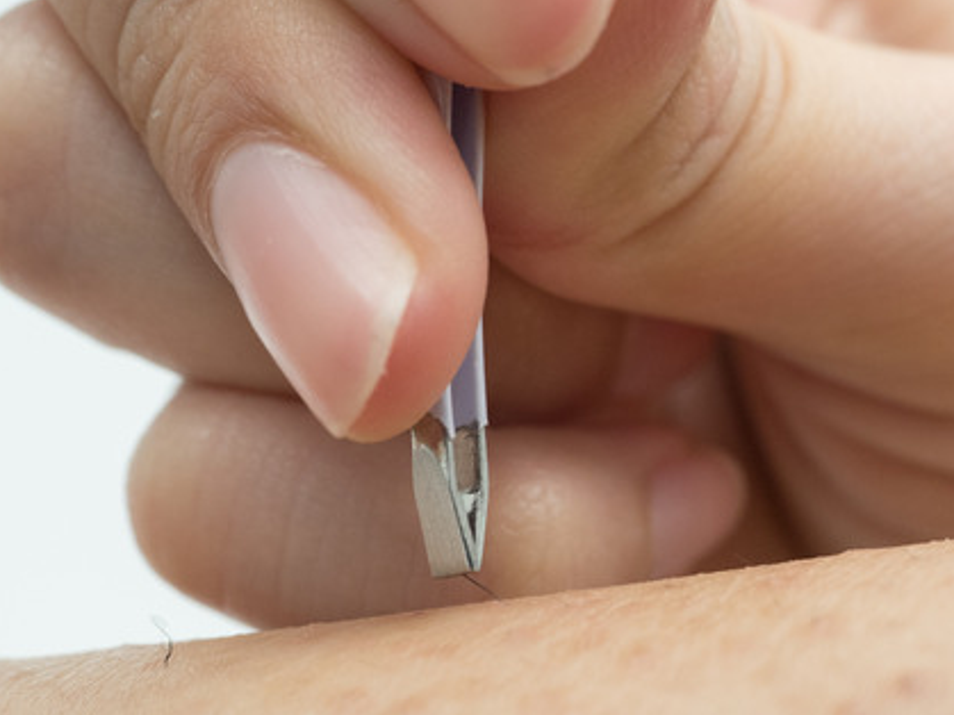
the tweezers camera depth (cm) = 11.8
